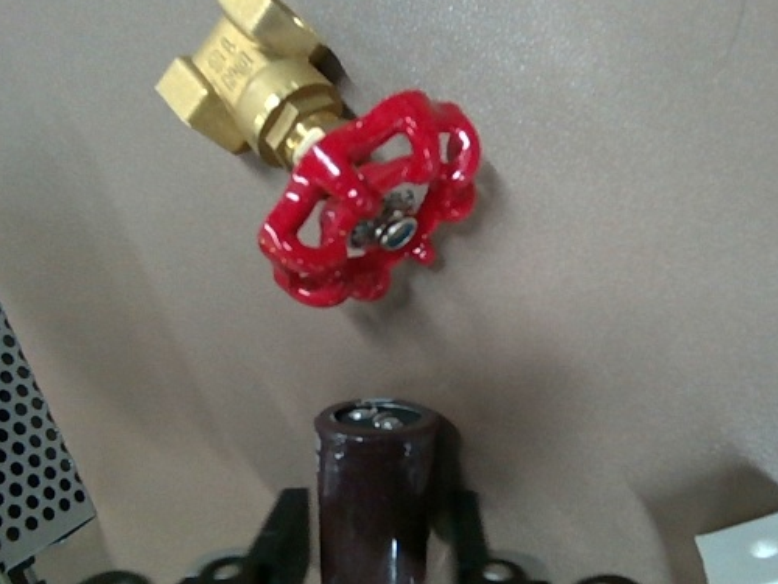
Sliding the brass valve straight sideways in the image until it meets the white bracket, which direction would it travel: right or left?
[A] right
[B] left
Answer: [A] right
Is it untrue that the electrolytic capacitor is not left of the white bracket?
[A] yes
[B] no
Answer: [A] yes
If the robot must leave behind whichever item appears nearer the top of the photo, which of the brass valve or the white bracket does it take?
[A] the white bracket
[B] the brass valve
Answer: [A] the white bracket
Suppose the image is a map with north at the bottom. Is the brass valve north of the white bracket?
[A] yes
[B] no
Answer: [B] no
